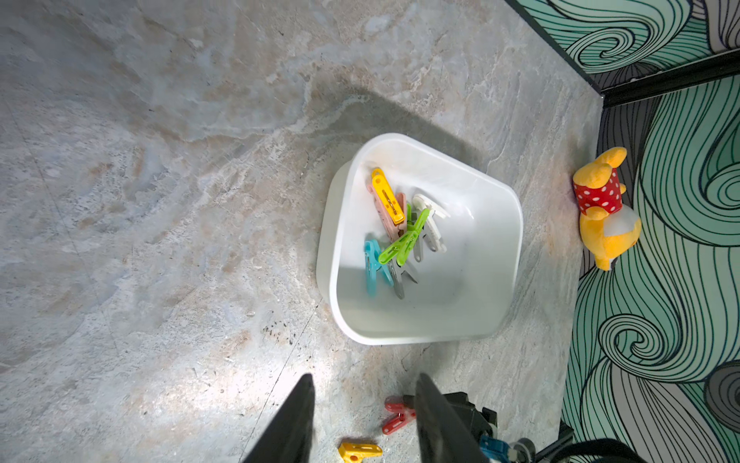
Along the direction of approach, how far does the cream-white plastic clothespin seen at x=422, y=203 lie ahead of the tips? Report lengths in cm. -> 22.3 cm.
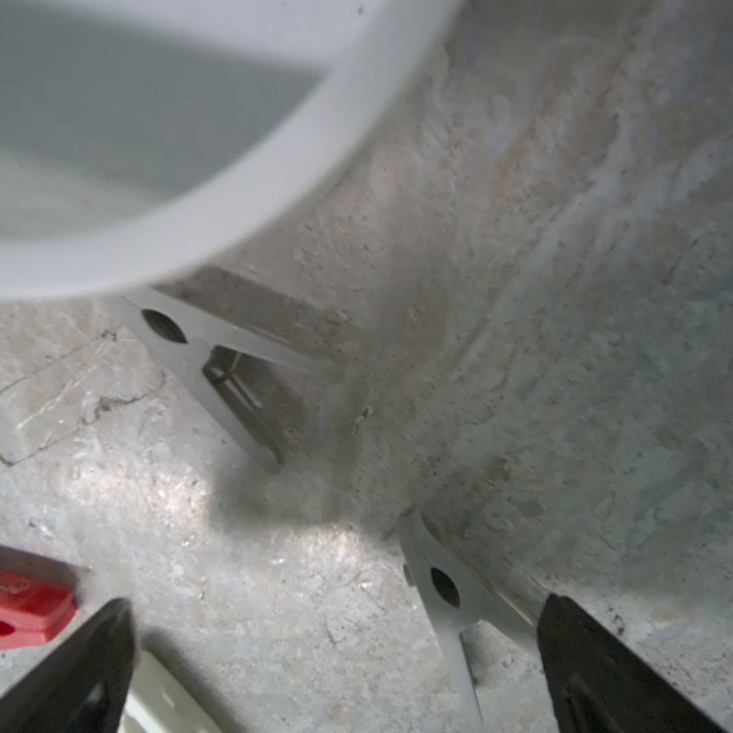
Along the direction of approach, how far does the grey clothespin seen at x=197, y=344 lie ahead of the tips? Report lengths in cm. -> 3.8 cm.
